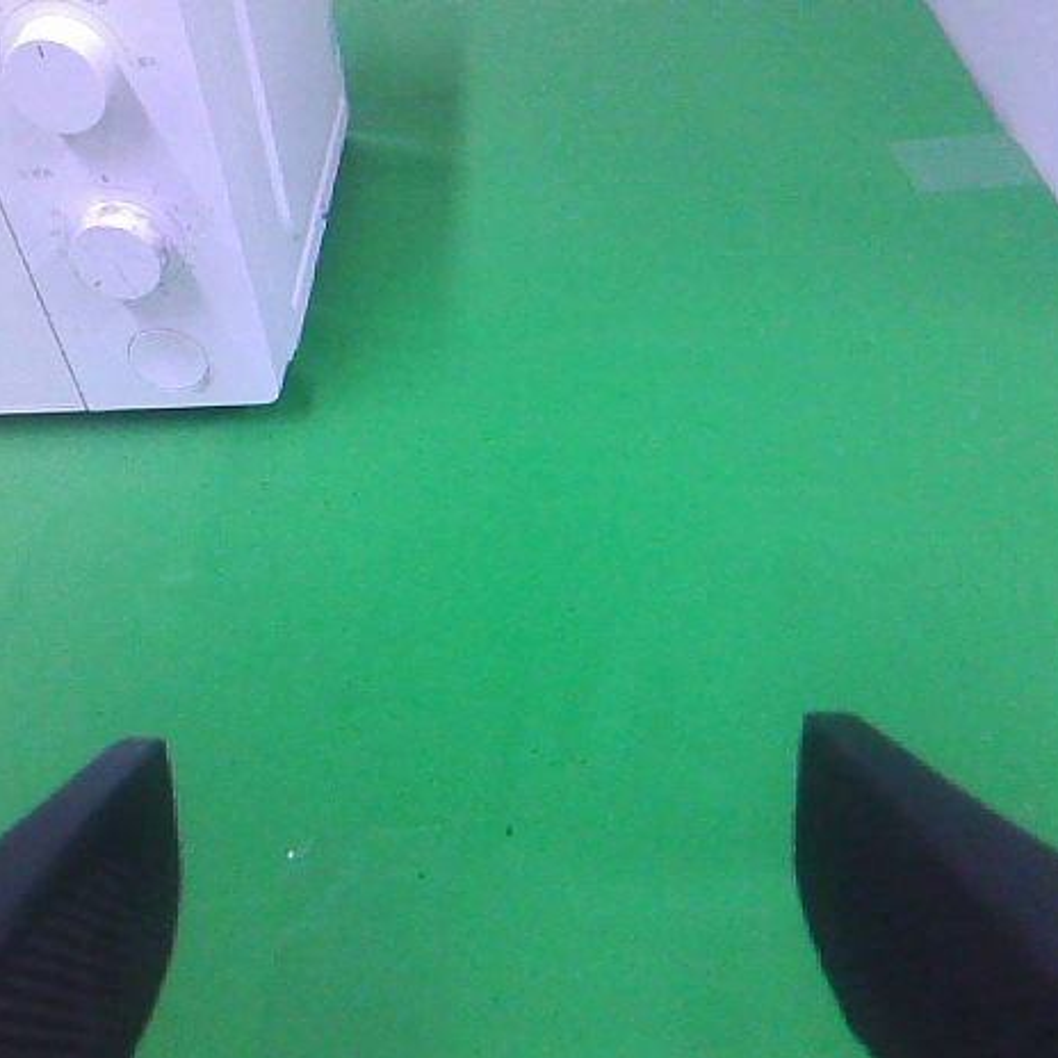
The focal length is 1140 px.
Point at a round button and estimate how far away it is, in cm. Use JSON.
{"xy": [174, 363], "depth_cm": 51.4}
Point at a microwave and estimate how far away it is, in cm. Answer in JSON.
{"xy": [42, 204], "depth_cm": 45.5}
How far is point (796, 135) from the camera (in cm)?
69.0
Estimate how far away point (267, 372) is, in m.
0.518
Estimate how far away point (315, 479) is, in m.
0.519
